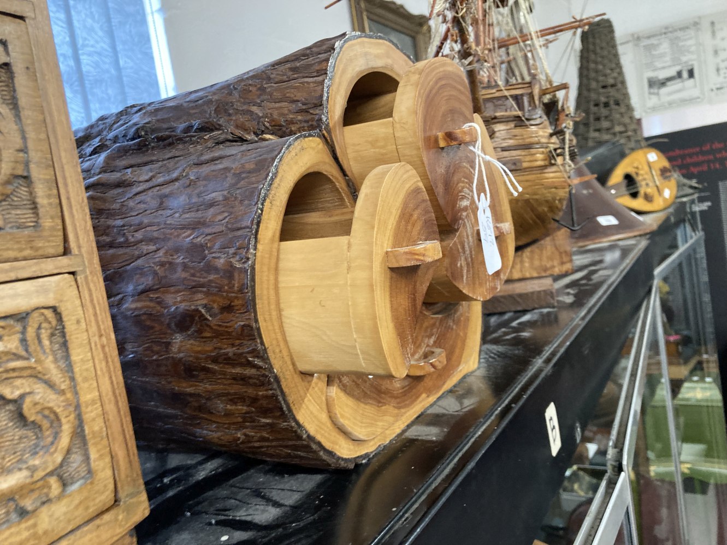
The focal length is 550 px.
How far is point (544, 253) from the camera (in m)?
1.130
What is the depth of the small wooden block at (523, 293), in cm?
109.4
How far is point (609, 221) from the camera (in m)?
1.838
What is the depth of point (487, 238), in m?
0.639
